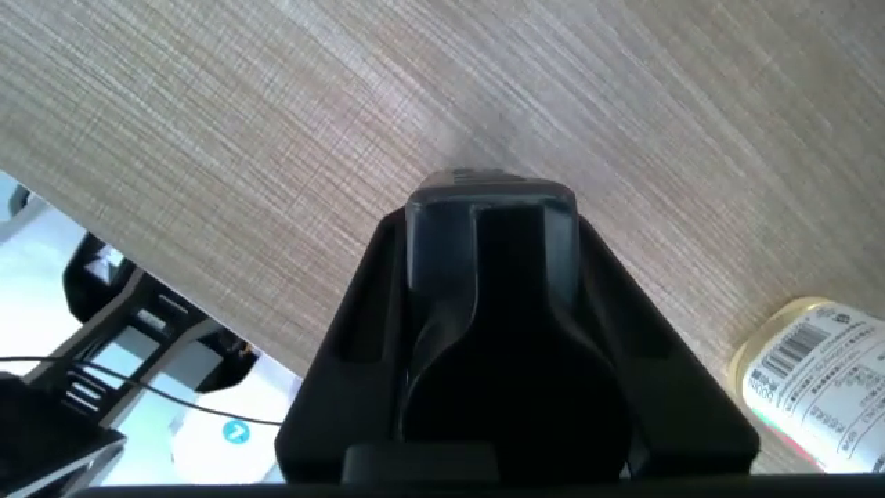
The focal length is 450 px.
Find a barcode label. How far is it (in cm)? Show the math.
Pixel: (795, 350)
Edge pixels: (770, 370), (817, 327)
Apparent span = √((817 − 770)² + (370 − 327)²) = 64 px
Actual span ≈ 2.5 cm
Distance from the camera = focal length × actual span / apparent span = 450 × 2.5 / 64 = 17.6 cm
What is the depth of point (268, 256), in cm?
19.5
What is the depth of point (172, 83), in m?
0.180
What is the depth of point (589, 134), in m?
0.191
